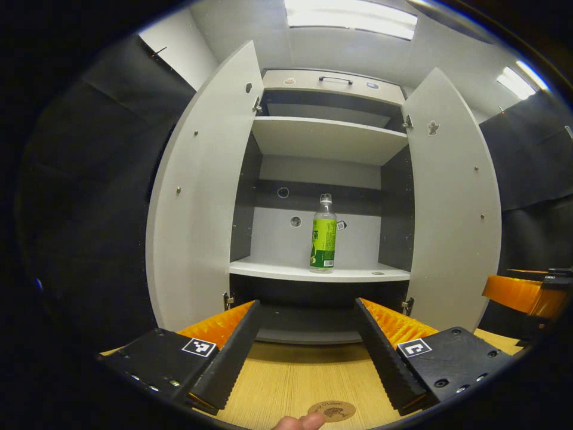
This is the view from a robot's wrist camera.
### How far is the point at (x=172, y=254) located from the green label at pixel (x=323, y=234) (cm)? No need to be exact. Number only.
32

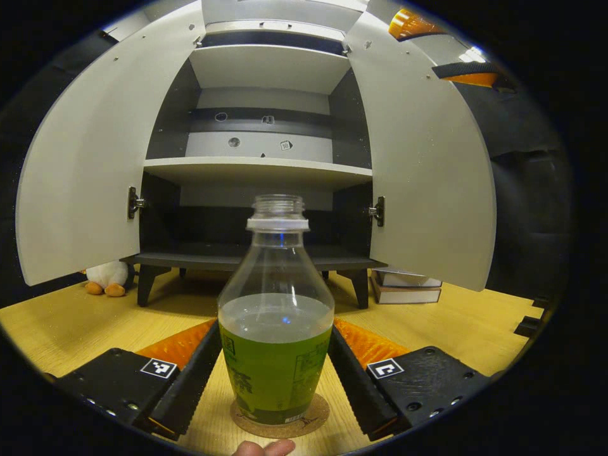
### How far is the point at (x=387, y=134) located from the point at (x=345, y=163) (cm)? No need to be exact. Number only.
22

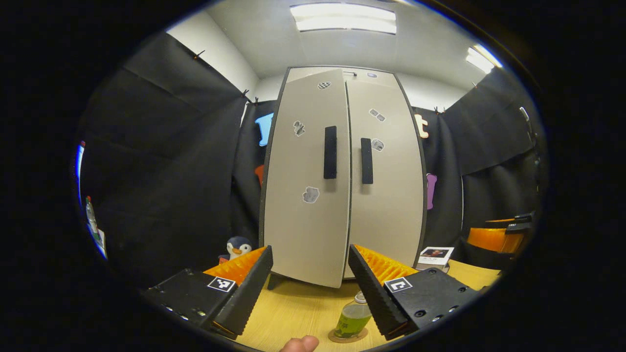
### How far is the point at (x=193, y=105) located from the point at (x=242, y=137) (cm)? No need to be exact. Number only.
54

